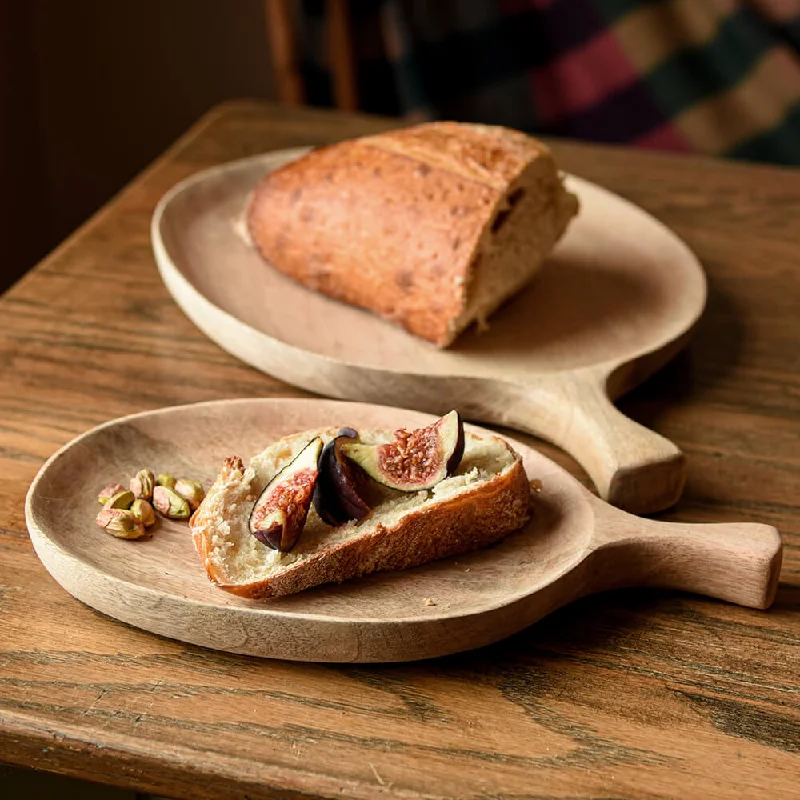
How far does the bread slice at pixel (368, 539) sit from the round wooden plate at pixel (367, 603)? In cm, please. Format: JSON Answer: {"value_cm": 2.4}
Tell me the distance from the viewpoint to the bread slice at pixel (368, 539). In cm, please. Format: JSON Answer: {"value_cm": 62.3}
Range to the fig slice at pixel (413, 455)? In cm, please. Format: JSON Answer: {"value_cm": 65.1}
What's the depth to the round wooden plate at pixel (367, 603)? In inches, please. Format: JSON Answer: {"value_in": 24.4}
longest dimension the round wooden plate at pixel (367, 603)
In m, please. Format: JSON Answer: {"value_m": 0.289}
